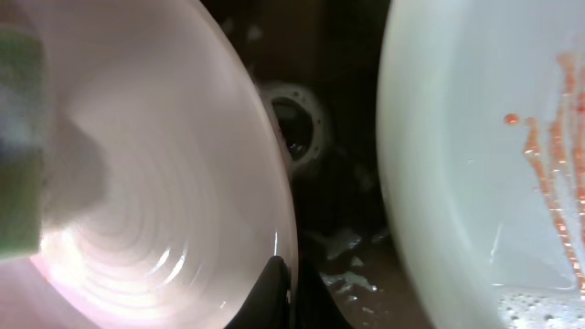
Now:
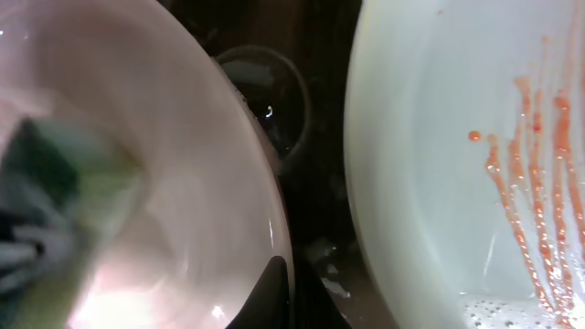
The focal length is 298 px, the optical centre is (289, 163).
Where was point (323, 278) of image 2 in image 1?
[347, 271]
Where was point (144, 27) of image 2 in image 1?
[160, 14]
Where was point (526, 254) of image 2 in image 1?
[567, 243]
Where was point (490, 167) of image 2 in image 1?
[528, 152]
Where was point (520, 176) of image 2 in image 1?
[561, 161]
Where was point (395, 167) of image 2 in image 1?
[425, 154]
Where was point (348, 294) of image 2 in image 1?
[374, 288]
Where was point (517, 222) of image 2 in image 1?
[558, 210]
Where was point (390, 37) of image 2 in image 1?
[421, 17]
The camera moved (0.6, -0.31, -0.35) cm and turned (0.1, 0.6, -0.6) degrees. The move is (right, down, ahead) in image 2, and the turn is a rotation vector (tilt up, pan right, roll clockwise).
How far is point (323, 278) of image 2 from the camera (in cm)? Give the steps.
Match in image 1: (347, 271)
Lens distortion: small
Without the rotation = (347, 271) rotated by (-0.1, -0.6, 0.6) degrees = (343, 272)
Parallax in x = 343 - 323 = 20 px
Pixels from centre = 343 - 289 = 54 px
Depth = (focal length × move right - pixels from centre × move ahead) / parallax = (298 × 0.6 - 54 × (-0.35)) / 20 = (178.8 - (-18.9)) / 20 = 197.7 / 20 = 9.9 cm
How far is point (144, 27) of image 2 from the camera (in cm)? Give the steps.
Match in image 1: (160, 14)
Lens distortion: small
Without the rotation = (160, 14) rotated by (-0.1, -0.6, 0.6) degrees = (158, 13)
Parallax in x = 158 - 144 = 14 px
Pixels from centre = 158 - 289 = -131 px
Depth = (focal length × move right - pixels from centre × move ahead) / parallax = (298 × 0.6 - (-131) × (-0.35)) / 14 = (178.8 - 45.85) / 14 = 132.95 / 14 = 9.5 cm
